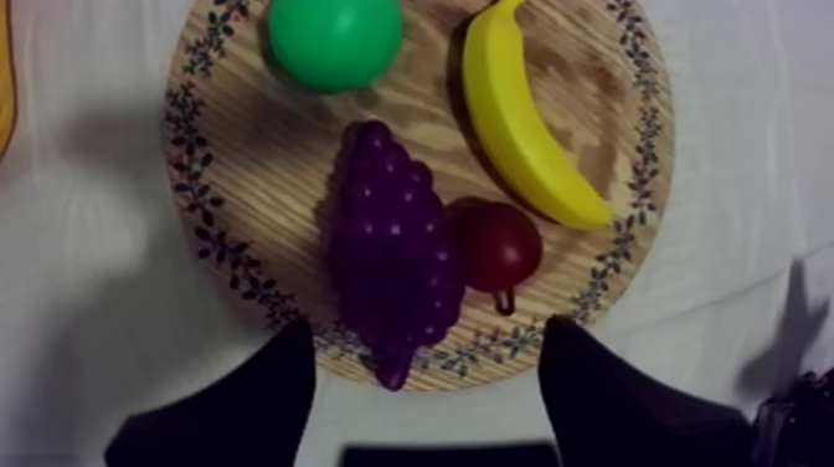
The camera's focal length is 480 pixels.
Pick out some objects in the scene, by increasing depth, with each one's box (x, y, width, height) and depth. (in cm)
green ball: [268, 0, 135, 92], 20.3 cm
purple grape bunch: [329, 120, 136, 270], 22.8 cm
yellow object: [463, 0, 149, 230], 24.5 cm
red cherry: [454, 202, 90, 111], 24.6 cm
round wooden plate: [164, 0, 510, 390], 25.1 cm

